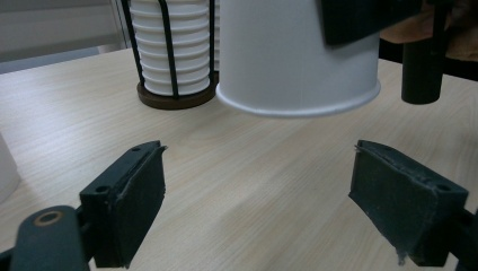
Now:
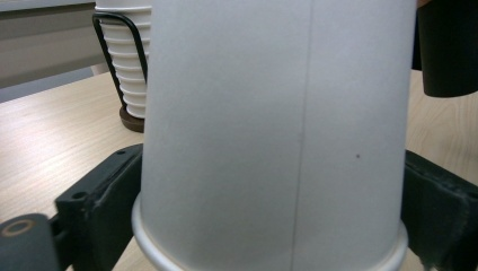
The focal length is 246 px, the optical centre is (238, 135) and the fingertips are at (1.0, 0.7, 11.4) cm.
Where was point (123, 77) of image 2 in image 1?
[146, 52]
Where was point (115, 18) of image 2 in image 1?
out of view
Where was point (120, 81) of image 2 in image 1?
[140, 57]
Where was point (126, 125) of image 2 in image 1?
[144, 101]
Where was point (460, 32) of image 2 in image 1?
out of view
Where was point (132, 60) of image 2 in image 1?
[157, 34]
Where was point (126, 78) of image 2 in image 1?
[149, 53]
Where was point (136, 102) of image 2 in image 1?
[158, 78]
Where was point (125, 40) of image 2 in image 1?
[152, 13]
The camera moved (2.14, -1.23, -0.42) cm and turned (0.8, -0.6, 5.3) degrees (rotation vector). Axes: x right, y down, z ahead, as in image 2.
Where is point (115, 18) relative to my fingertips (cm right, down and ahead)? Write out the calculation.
Match in image 1: out of view, so can't triangulate
Depth ~ 23.2 cm
Right of the camera ~ -11.8 cm
Down from the camera ~ -11.2 cm
From the fingertips = (right, down, depth) - fingertips = (-11.8, -11.2, 23.2) - (1.0, 0.7, 11.4) = (-12.8, -11.9, 11.8) cm
Between the fingers? no
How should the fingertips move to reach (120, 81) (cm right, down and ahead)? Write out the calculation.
Match in image 1: (140, 57)
Lens distortion: small
Corrected for the turn = (140, 57) rotated by (-0.8, 0.6, -5.3) degrees = (137, 70)
Disparity in x = 137 - 120 = 17 px
Pixels from centre = 137 - 238 = -101 px
Depth = (focal length * move right - pixels from centre * move ahead) / disparity = (246 * 2.14 - (-101) * (-0.42)) / 17 = (526.44 - 42.42) / 17 = 484.02 / 17 = 28.5 cm
Right of the camera ~ -13.9 cm
Down from the camera ~ -6.3 cm
From the fingertips = (right, down, depth) - fingertips = (-13.9, -6.3, 28.5) - (1.0, 0.7, 11.4) = (-14.9, -7.0, 17.1) cm
Between the fingers? no
